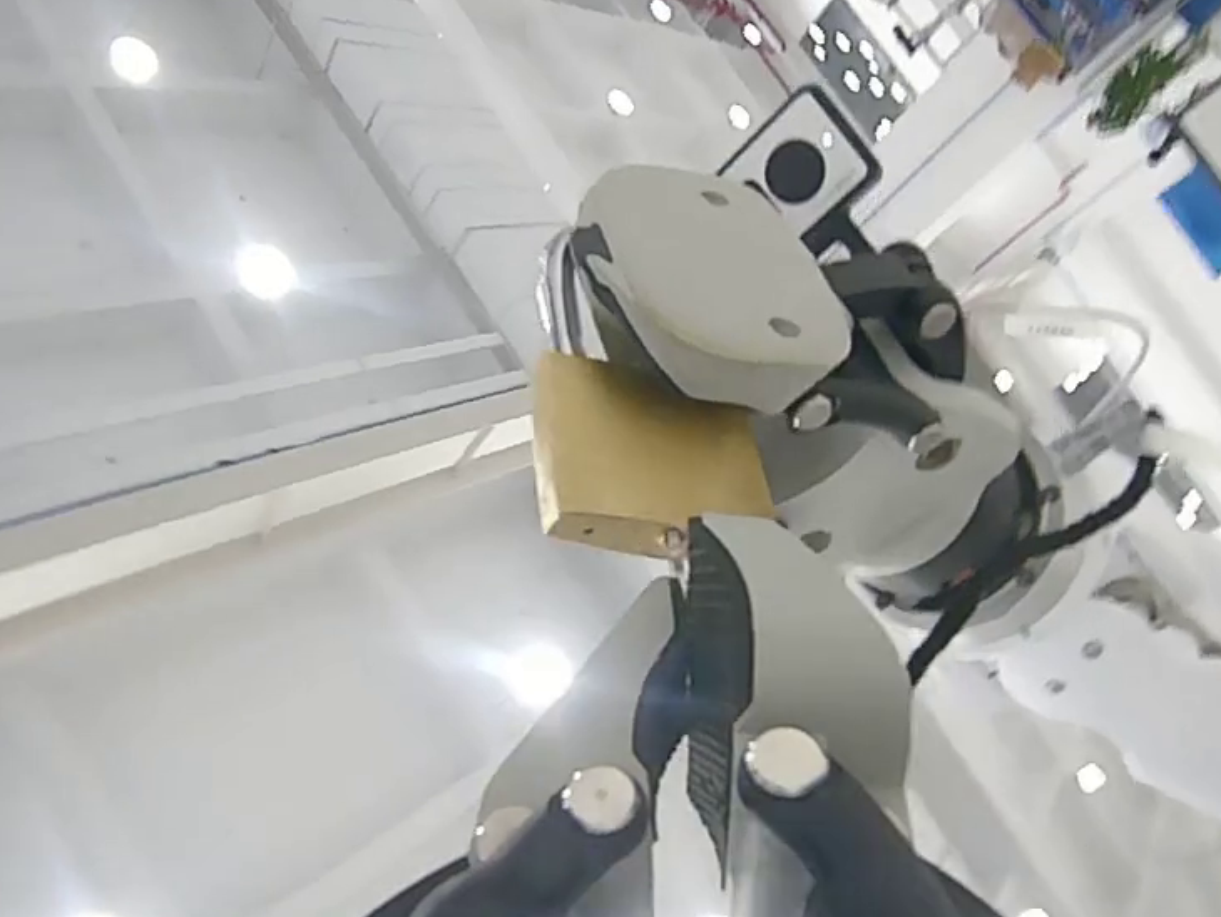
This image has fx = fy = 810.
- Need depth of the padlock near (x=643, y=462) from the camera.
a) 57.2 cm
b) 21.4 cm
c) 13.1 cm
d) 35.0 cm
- c) 13.1 cm
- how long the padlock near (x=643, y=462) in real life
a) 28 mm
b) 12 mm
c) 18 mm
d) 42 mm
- d) 42 mm
